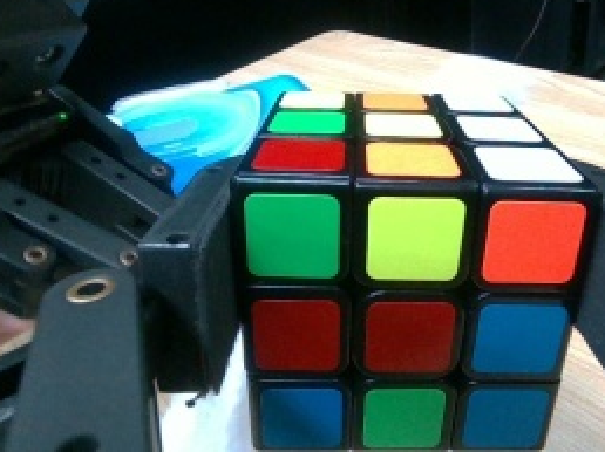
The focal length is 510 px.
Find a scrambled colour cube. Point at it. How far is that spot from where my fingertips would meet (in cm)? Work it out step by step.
Where the fingertips would meet: pixel (388, 200), depth ≈ 11.2 cm
Scrambled colour cube: pixel (411, 240), depth ≈ 7.2 cm
Forward = object depth - fingertip depth = 7.2 - 11.2 = -4.0 cm
Right of the fingertips ≈ 0.0 cm
Down from the fingertips ≈ 0.3 cm
Distance = sqrt(forward^2 + right^2 + down^2) = sqrt((-4.0)^2 + 0.0^2 + 0.3^2) = 4.0 cm
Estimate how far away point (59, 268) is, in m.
0.133
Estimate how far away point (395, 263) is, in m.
0.074
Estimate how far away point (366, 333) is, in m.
0.080
